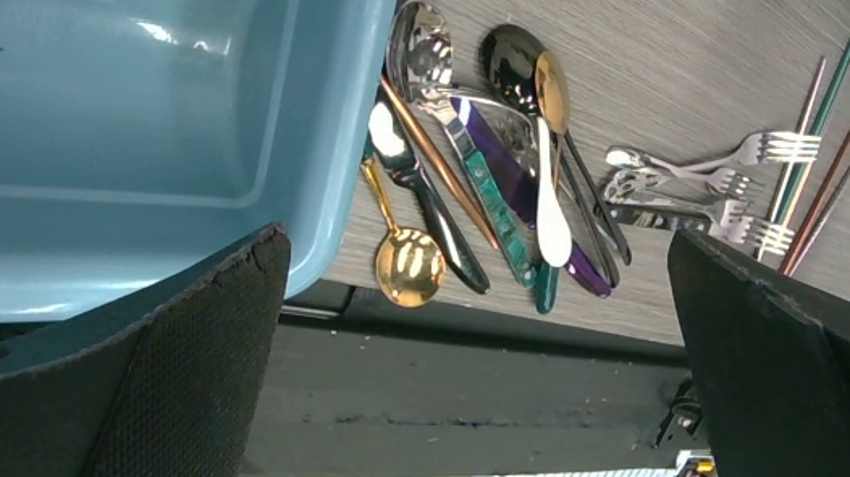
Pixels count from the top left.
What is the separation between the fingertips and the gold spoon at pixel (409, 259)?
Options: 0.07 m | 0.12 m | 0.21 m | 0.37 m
0.21 m
